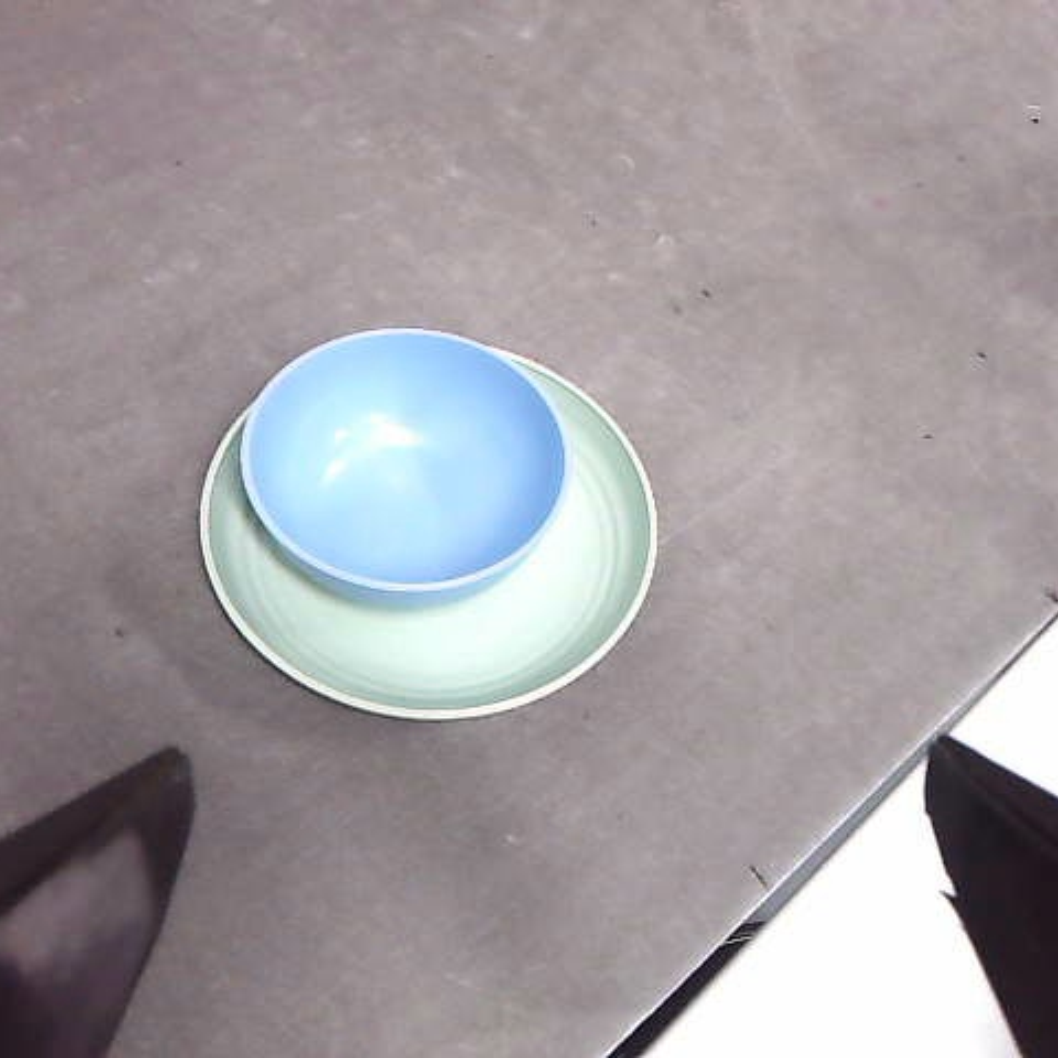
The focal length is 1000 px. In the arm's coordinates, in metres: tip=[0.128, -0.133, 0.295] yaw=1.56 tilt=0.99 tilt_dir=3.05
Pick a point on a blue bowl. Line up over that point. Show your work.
Blue bowl: at (404, 463)
Spot straight below the gripper: below the picture
Offset right in the picture: about -0.047 m
Offset up in the picture: about 0.261 m
Picture right, in the arm's axes = (cos(yaw), sin(yaw)) = (cos(1.56), sin(1.56)) = (0.011, 1.000)
Picture up, in the arm's axes = (-sin(yaw), cos(yaw)) = (-1.000, 0.011)
Move = offset right * picture right + offset up * picture up = -0.047 * (0.011, 1.000) + 0.261 * (-1.000, 0.011) = (-0.262, -0.044) m
New position = tip + move = (0.128, -0.133) + (-0.262, -0.044) = (-0.134, -0.177) m
Distance to move = sqrt((-0.262)^2 + (-0.044)^2) = 0.266 m
Already lined up (within 0.02 m)? 0.266 >= 0.02, so no
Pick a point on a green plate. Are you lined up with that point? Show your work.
Green plate: at (505, 629)
Spot straight below the gripper: below the picture
Offset right in the picture: about 0.005 m
Offset up in the picture: about 0.174 m
Picture right, in the arm's axes = (cos(yaw), sin(yaw)) = (cos(1.56), sin(1.56)) = (0.011, 1.000)
Picture up, in the arm's axes = (-sin(yaw), cos(yaw)) = (-1.000, 0.011)
Move = offset right * picture right + offset up * picture up = 0.005 * (0.011, 1.000) + 0.174 * (-1.000, 0.011) = (-0.174, 0.007) m
New position = tip + move = (0.128, -0.133) + (-0.174, 0.007) = (-0.046, -0.126) m
Distance to move = sqrt((-0.174)^2 + 0.007^2) = 0.174 m
Lined up (within 0.02 m)? 0.174 >= 0.02, so no
